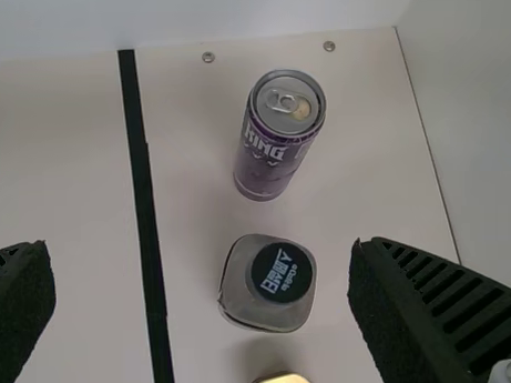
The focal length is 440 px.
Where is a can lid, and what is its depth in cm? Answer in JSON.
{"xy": [287, 101], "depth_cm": 30.8}
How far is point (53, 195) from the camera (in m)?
0.432
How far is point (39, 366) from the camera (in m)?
0.394
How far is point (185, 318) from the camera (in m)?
0.413
